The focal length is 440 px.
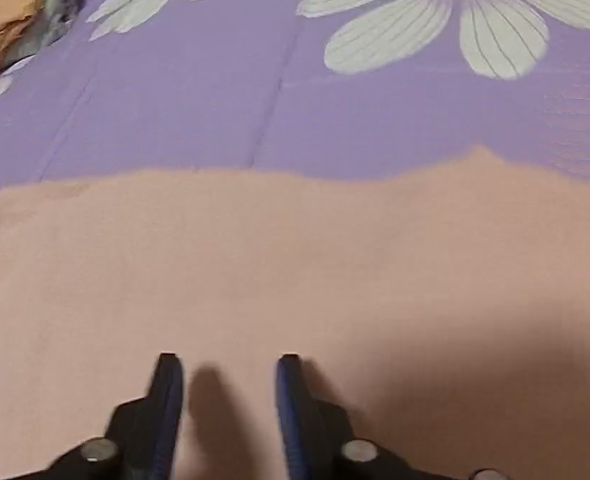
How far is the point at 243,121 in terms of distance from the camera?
0.217m

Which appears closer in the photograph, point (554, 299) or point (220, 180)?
point (554, 299)

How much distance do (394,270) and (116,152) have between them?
18.0cm

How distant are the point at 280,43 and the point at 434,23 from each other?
0.094m

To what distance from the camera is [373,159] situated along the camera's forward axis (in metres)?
0.177

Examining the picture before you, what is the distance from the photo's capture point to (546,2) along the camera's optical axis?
20.6cm

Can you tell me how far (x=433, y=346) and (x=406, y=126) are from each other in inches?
3.98

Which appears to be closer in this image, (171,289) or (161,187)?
(171,289)

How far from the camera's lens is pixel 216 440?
0.120m

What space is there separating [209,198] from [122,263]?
0.145 feet

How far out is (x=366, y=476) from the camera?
71 millimetres

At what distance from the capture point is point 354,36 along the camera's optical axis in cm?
23.3

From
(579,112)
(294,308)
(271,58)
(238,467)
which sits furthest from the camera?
(271,58)

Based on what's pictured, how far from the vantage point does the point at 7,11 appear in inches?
15.87

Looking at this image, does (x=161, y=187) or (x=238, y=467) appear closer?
(x=238, y=467)

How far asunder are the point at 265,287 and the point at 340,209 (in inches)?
1.50

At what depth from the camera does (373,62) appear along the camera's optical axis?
215mm

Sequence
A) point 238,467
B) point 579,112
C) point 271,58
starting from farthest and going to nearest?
point 271,58, point 579,112, point 238,467

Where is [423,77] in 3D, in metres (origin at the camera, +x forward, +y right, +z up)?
(0.197, 0.064, 0.078)

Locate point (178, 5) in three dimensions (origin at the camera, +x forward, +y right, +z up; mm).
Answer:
(342, -97, 211)

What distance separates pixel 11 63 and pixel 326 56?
45.9 cm

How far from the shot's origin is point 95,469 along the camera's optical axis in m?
0.065

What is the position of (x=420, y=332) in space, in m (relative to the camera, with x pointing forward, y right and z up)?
(0.123, 0.037, -0.026)
